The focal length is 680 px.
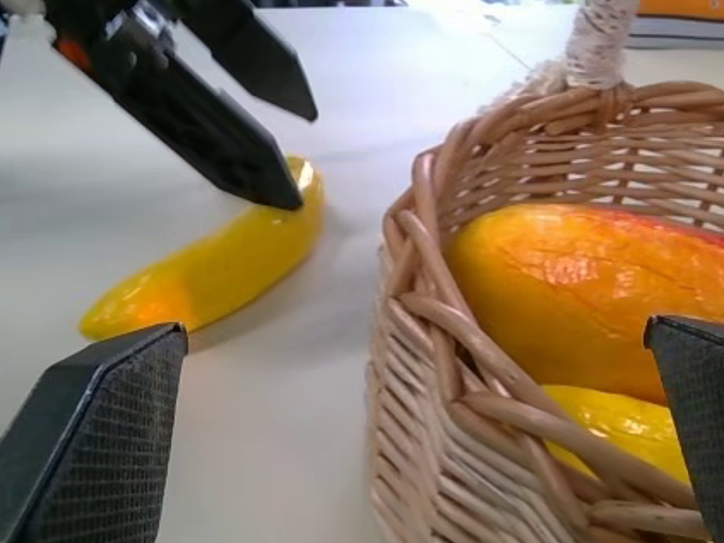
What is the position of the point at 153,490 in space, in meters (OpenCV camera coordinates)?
(-0.026, 0.028, 0.083)

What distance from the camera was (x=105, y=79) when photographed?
0.247 m

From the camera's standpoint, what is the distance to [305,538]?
0.202 metres

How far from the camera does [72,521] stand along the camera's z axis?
62 mm

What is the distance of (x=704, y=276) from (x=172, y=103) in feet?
0.628

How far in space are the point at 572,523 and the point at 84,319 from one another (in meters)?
0.196

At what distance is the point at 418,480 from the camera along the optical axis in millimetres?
169

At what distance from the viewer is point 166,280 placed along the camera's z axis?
0.258m

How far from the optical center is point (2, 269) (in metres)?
0.301

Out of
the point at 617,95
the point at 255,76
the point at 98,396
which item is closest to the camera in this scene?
the point at 98,396

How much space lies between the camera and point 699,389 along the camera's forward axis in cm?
8.8

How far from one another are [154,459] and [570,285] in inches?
4.80

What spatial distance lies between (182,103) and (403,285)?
139 millimetres

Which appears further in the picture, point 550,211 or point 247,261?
point 247,261

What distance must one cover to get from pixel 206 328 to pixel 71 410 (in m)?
0.213

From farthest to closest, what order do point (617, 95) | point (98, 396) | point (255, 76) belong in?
1. point (255, 76)
2. point (617, 95)
3. point (98, 396)

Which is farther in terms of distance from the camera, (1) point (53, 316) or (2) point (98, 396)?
(1) point (53, 316)

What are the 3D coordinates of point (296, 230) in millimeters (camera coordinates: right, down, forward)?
(-29, -18, 300)

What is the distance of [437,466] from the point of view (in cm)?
15.2

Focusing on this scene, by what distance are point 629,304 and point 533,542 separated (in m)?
0.068

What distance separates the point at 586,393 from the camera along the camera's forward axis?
0.557 ft

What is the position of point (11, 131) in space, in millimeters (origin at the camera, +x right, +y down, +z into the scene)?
(-211, -84, 409)
